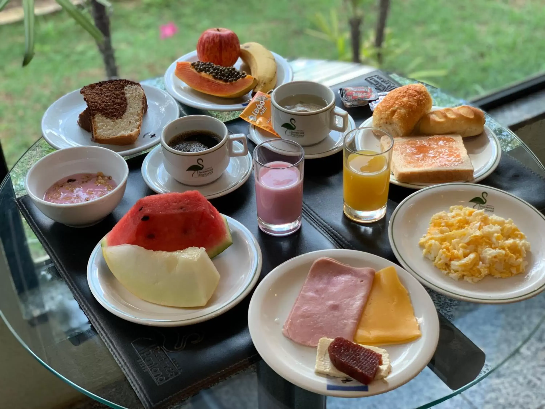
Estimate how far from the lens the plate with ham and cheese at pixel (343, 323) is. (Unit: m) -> approx. 0.840 meters
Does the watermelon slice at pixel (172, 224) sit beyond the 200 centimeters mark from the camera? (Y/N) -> N
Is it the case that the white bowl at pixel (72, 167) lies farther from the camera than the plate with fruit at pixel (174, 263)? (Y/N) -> Y
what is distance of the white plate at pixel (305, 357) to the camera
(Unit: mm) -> approx. 817 millimeters
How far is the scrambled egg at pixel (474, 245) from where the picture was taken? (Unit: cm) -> approx. 90.8 centimeters
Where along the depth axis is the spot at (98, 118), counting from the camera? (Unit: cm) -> approx. 112.1 centimeters
